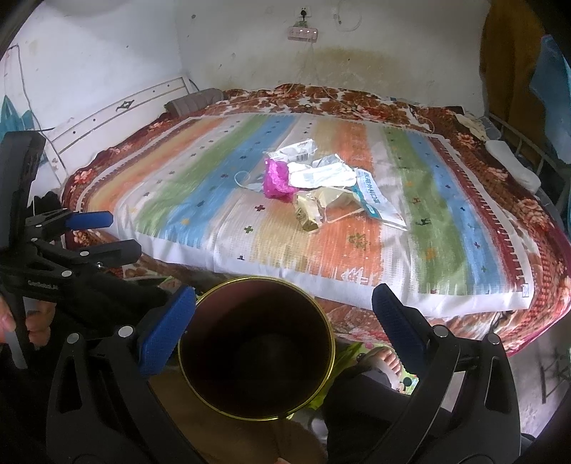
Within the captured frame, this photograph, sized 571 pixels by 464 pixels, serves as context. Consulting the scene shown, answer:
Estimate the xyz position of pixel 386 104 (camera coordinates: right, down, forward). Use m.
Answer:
(0.565, -0.664, 0.975)

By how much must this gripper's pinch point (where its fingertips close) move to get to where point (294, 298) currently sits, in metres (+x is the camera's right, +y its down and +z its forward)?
(0.019, 0.091, 0.240)

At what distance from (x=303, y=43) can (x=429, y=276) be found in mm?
1366

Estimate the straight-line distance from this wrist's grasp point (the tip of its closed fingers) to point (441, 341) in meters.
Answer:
0.09

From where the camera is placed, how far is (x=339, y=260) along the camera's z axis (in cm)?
33.9

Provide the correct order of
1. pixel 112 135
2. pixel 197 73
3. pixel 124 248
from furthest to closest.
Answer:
pixel 197 73, pixel 112 135, pixel 124 248

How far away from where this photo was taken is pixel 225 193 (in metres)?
0.48

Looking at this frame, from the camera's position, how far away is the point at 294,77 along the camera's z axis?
1.16 meters

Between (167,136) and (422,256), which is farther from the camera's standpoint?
(167,136)

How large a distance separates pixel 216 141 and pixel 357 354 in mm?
833

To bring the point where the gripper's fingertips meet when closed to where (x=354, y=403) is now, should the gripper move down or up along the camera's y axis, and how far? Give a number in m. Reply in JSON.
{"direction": "down", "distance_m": 0.203}

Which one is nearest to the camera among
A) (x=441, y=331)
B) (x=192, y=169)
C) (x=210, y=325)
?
(x=441, y=331)

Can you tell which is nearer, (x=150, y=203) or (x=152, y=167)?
(x=150, y=203)

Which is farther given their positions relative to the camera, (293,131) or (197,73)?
(197,73)

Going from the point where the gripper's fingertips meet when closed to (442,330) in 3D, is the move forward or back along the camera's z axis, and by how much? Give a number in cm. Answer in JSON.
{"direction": "back", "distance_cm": 6.7}

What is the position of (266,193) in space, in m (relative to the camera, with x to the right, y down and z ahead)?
(-0.035, -0.066, 0.441)

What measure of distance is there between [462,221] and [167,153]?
951 millimetres

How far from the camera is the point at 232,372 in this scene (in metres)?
0.41

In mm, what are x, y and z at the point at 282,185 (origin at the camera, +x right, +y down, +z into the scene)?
(-2, -74, 395)

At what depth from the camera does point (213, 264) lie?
0.39 m

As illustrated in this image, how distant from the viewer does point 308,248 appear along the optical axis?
0.35 m

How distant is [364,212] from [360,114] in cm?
79.5

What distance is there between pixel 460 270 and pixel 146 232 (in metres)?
0.65

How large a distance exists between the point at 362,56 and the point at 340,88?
26.0 cm

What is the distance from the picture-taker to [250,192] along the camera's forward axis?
1.570 ft

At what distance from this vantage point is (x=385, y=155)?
24.50 inches

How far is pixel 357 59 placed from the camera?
94.9 centimetres
